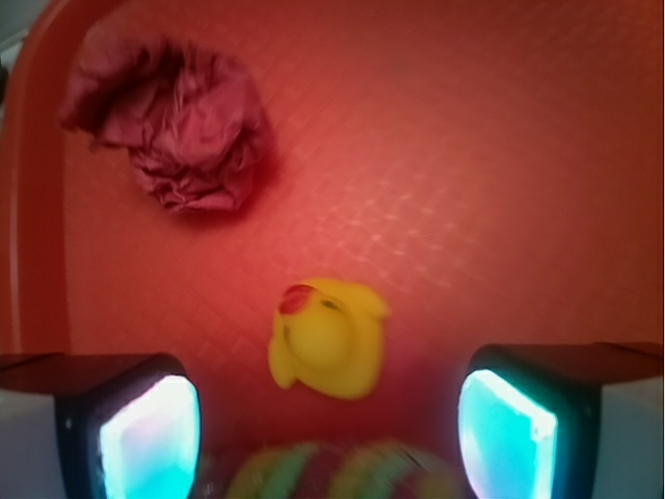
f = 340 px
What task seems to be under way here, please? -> The gripper seems to be getting ready to pick up an item from the surface below it.
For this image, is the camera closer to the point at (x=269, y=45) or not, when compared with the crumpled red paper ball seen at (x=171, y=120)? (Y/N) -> N
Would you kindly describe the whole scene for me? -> A reddish-orange, textured tray holds a crumpled reddish ball that looks like paper and a small yellow rubber duck. Two gripper fingers with brightly glowing pads come in from the lower left and lower right. Between them, at the bottom edge, is a blurry object with coloured stripes.
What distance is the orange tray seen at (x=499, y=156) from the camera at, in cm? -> Relative to the camera, the orange tray seen at (x=499, y=156) sits at a depth of 11.4 cm.
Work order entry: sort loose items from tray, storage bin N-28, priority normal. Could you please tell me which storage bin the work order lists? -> Bin N-28.
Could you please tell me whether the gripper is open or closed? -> It is open.
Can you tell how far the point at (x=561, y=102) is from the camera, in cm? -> The z-distance from the camera to the point at (x=561, y=102) is 11.4 cm.
